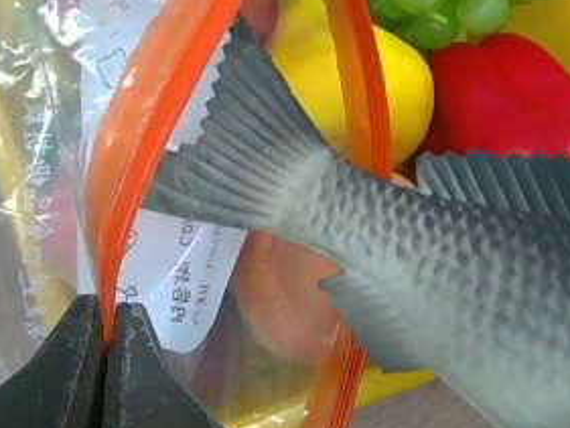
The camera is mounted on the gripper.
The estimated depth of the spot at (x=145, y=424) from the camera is 9 cm.
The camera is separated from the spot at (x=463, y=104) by 32 cm.
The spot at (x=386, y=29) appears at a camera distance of 33 cm.
